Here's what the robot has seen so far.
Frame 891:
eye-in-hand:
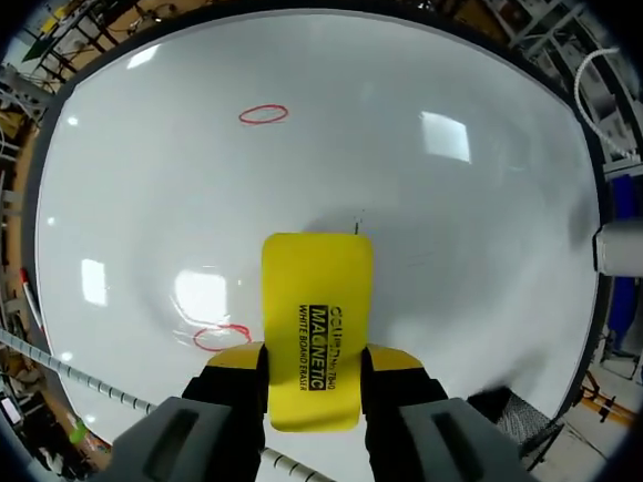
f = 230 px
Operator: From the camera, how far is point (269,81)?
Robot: about 15.2 centimeters
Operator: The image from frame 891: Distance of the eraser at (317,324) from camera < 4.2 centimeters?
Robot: no
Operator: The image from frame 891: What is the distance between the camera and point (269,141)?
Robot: about 15.2 centimeters
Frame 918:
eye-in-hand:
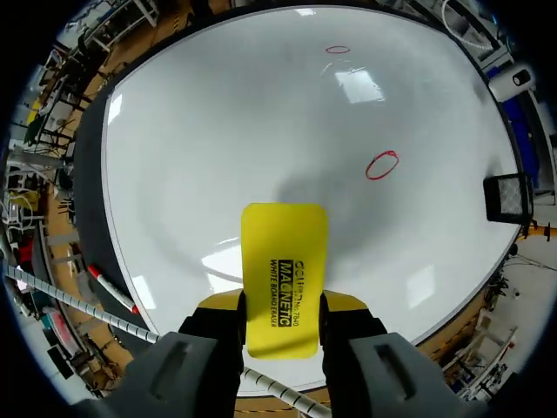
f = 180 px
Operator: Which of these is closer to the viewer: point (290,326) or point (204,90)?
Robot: point (290,326)
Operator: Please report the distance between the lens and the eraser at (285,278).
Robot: about 9.3 centimeters
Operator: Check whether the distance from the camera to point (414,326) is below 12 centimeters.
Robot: no
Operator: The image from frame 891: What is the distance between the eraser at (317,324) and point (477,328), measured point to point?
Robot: about 15.0 centimeters
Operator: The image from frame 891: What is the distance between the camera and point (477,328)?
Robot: about 15.3 centimeters
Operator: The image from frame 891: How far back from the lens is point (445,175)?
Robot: about 15.4 centimeters
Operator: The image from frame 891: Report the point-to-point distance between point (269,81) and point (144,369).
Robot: about 27.5 centimeters
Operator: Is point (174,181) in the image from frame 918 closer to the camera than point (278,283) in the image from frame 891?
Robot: no
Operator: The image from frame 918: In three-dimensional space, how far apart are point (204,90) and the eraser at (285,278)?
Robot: about 21.8 centimeters
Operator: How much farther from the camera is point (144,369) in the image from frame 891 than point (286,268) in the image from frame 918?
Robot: 5.1 centimeters
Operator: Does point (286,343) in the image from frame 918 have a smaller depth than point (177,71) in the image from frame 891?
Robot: yes
